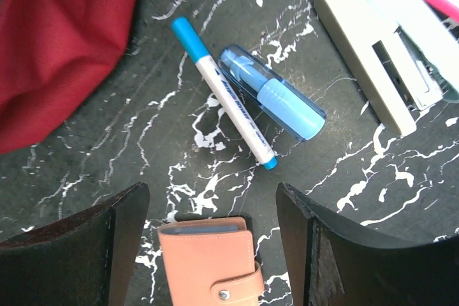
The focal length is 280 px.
Question: Rotate the picture 270 degrees clockwise. Does the blue cap located at 188,37 end up above or below the blue-capped tube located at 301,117?
Answer: below

Question: Seen from the camera, does reaching the blue cap located at 188,37 from its left put the hand between the blue-capped tube and the blue cap located at 188,37?
Answer: no

Question: If the image is covered over from the top downward, is the blue-capped tube hidden before the blue cap located at 188,37?
Answer: no

Question: If the two vertical halves of the frame changed places, would the part of the bag located at 39,48 be found to the left of the centre line?
Answer: no

